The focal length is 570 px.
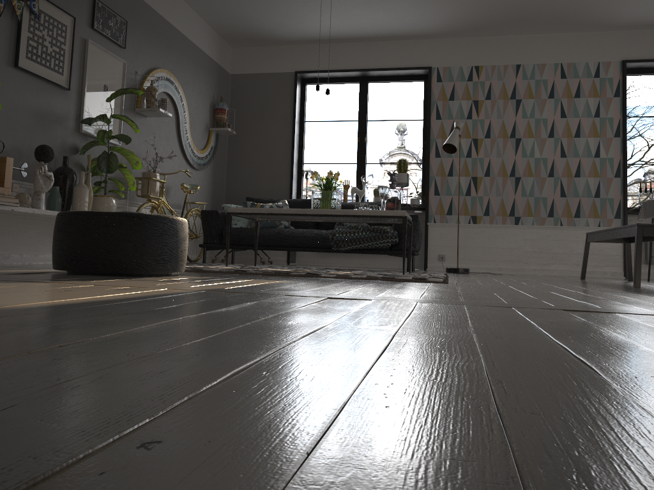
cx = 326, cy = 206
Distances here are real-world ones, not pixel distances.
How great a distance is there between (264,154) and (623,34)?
4751 mm

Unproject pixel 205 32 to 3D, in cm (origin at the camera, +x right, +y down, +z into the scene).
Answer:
(-152, -218, 710)

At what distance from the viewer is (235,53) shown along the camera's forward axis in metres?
7.93

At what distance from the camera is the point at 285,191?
7.59m

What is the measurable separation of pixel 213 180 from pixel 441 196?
9.68ft

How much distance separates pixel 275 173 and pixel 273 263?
47.7 inches

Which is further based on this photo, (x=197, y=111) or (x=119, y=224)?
(x=197, y=111)

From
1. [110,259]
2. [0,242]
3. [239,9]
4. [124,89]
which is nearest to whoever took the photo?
[110,259]

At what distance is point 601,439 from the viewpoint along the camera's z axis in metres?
0.51

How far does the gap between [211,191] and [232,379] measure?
683cm

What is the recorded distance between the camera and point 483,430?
51 cm

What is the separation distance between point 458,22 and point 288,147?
267 centimetres

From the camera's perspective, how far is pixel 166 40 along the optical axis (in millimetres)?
6121

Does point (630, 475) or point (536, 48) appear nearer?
point (630, 475)

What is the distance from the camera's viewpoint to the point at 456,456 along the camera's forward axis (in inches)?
17.5

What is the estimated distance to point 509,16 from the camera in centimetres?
660

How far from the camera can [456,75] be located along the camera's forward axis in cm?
726

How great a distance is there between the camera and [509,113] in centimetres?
707

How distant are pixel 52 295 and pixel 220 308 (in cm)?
58

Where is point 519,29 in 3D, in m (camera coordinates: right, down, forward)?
(2.36, -2.18, 6.94)

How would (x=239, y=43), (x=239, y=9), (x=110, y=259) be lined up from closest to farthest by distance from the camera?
(x=110, y=259)
(x=239, y=9)
(x=239, y=43)

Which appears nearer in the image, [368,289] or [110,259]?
[368,289]

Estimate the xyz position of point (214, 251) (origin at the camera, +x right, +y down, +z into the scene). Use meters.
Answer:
(-1.49, 0.60, 7.47)
